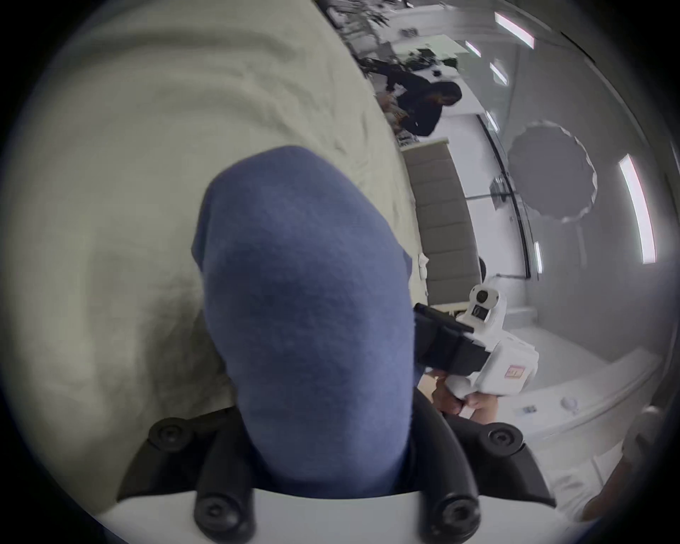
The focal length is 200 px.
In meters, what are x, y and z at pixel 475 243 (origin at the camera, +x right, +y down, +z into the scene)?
(0.822, -0.182, 1.042)

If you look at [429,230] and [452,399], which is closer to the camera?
[452,399]

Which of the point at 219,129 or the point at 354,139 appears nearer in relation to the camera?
the point at 219,129

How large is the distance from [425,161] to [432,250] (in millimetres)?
635

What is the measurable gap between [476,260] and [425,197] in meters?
0.509

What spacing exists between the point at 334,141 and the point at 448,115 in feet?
9.978

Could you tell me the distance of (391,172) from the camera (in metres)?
0.557

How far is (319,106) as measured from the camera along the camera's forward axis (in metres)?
0.170

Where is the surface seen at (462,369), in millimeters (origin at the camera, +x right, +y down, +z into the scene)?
(106, 84, 141)

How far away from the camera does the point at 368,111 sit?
44.0 centimetres

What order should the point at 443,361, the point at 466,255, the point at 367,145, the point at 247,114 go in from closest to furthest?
the point at 247,114 < the point at 443,361 < the point at 367,145 < the point at 466,255

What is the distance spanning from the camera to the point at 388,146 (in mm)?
647

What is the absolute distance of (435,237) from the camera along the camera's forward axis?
1.145m

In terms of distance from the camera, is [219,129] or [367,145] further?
[367,145]

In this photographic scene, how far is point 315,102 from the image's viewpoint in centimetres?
16.1

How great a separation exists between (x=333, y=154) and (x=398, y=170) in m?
0.744

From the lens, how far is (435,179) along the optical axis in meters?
1.144

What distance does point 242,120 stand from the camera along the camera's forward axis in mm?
83

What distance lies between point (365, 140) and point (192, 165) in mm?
355

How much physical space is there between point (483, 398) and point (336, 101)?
1.422 ft

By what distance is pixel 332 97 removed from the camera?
21.0 cm

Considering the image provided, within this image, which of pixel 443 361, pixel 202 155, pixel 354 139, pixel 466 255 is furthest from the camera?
pixel 466 255

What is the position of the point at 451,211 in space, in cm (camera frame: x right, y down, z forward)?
(69.4, -38.1, 109.7)
